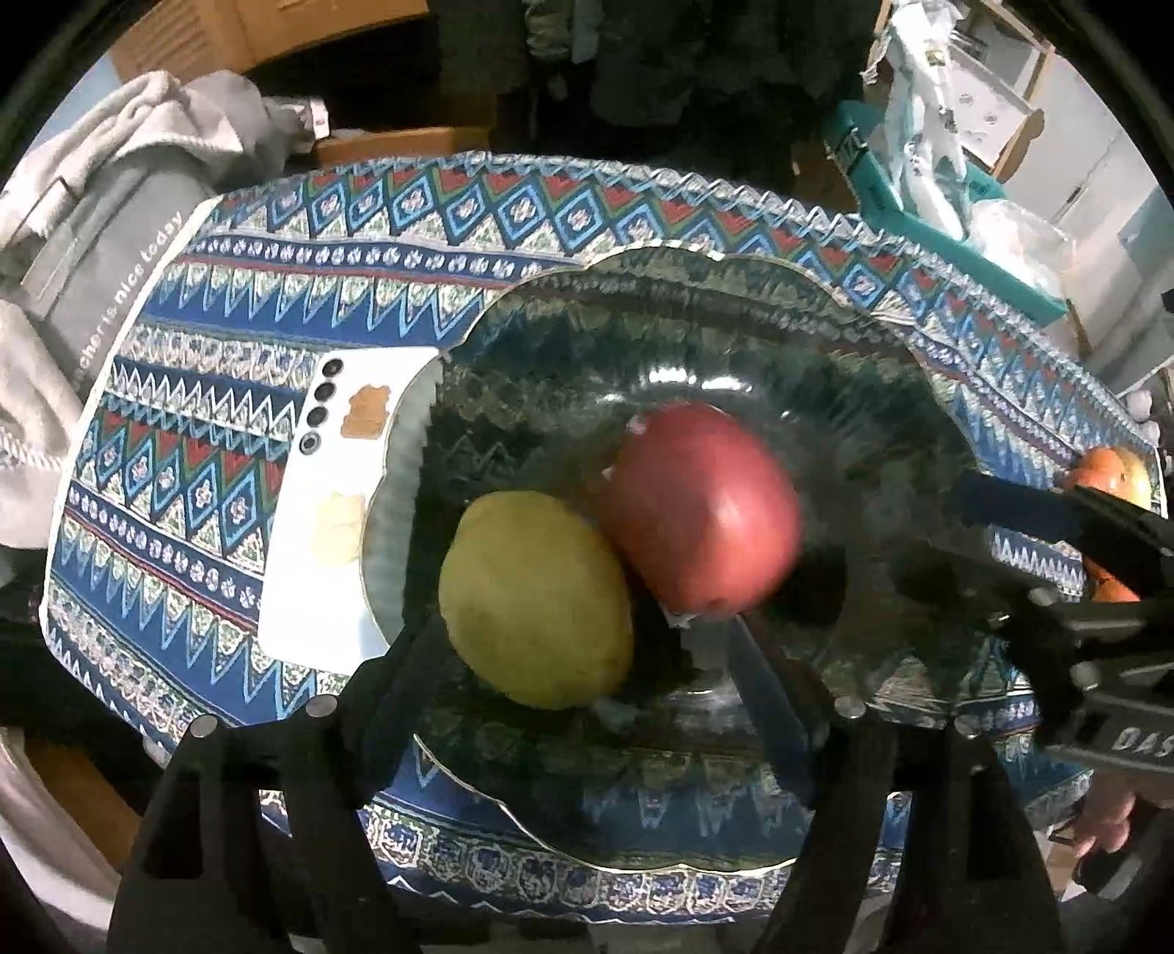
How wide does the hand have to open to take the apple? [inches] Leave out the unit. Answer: 2.2
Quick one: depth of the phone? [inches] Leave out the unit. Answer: 7.1
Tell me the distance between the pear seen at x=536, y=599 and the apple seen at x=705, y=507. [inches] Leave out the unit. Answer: 2.1
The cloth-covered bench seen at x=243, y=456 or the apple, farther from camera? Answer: cloth-covered bench
